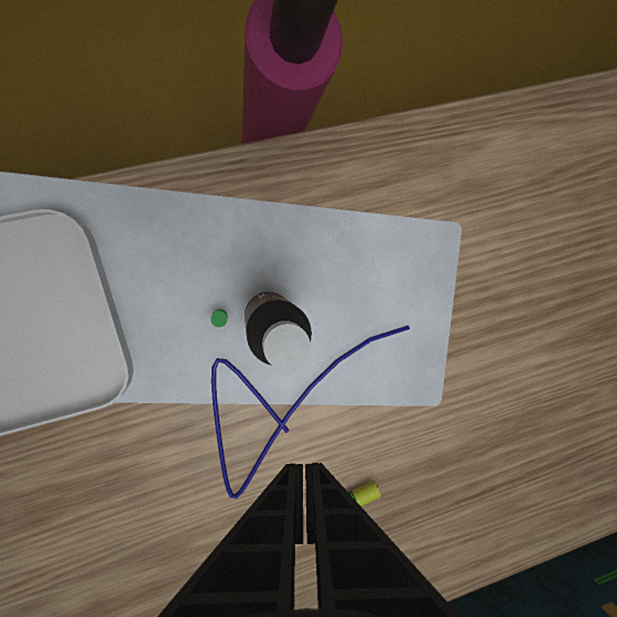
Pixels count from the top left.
The nearer to the camera, of the bottle located at (281, 336) and the cap located at (219, 318), is the bottle.
Between the point at (245, 411) and the point at (228, 108), the nearer to the camera turns out to be the point at (245, 411).
Of the two, the point at (287, 461) and the point at (22, 269), the one nearest the camera is the point at (22, 269).
The bottle located at (281, 336) and the tray located at (55, 323) are 243 millimetres apart.
The picture puts the tray located at (55, 323) at a depth of 350 millimetres.
Comparing the point at (11, 195) with the point at (567, 253), the nearer to the camera is the point at (11, 195).
